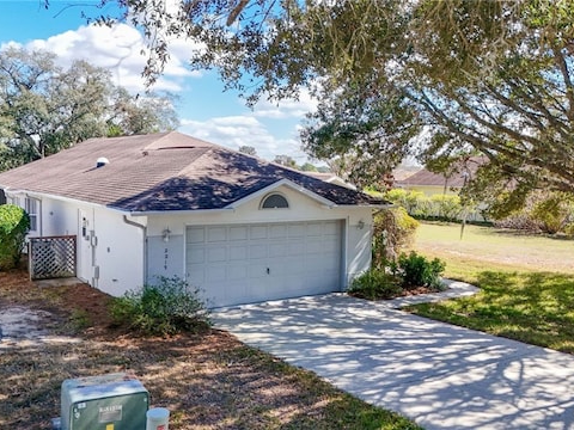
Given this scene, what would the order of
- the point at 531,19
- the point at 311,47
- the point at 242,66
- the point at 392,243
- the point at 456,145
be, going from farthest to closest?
the point at 392,243 → the point at 456,145 → the point at 242,66 → the point at 311,47 → the point at 531,19

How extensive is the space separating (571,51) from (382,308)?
6655 mm

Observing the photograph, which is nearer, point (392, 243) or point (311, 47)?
point (311, 47)

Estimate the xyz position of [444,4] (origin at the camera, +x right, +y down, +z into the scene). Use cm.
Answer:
(217, -292, 726)

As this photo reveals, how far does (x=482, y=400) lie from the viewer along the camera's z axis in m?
6.98

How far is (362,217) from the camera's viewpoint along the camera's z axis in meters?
14.1

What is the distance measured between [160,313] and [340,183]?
8250 millimetres

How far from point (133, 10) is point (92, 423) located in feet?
19.6

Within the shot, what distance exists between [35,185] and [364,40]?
46.3 feet

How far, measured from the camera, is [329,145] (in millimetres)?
12284

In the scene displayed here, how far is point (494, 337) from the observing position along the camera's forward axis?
1013 centimetres

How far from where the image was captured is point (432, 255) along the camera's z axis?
68.1ft

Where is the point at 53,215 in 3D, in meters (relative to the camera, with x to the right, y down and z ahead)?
(-7.22, 0.02, 16.93)

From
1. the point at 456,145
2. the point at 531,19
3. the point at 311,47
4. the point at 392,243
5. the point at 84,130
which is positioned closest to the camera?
the point at 531,19

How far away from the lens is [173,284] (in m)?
10.9

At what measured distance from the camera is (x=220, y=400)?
6.82 m

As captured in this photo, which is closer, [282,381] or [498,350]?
[282,381]

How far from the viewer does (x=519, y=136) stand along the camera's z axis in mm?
11067

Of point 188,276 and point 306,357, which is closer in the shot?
point 306,357

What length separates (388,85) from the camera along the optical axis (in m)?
10.6

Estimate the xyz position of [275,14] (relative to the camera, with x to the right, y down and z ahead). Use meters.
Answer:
(-0.18, -3.28, 8.74)

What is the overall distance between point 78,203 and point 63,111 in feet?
69.4

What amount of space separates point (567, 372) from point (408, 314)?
4032mm
